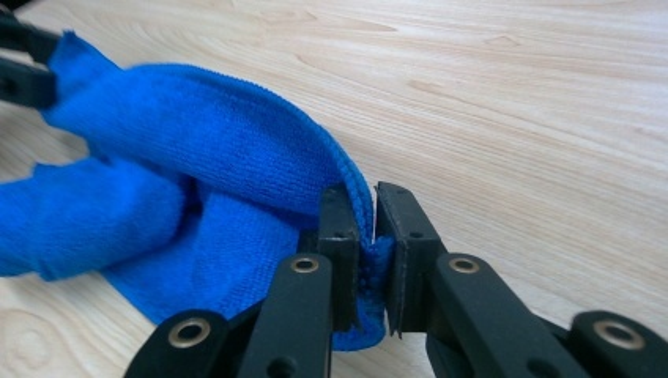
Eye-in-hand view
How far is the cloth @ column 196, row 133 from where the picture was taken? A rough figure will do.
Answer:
Roughly 146 mm
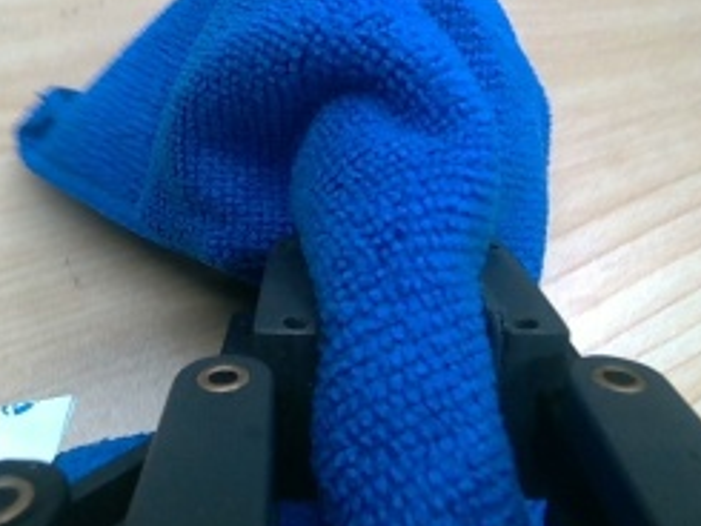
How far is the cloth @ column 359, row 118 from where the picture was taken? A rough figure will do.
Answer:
Roughly 91 mm
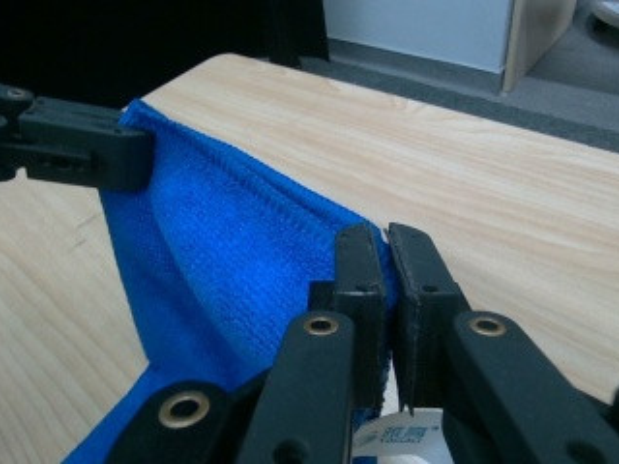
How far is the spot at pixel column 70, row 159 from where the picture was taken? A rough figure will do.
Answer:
Roughly 146 mm
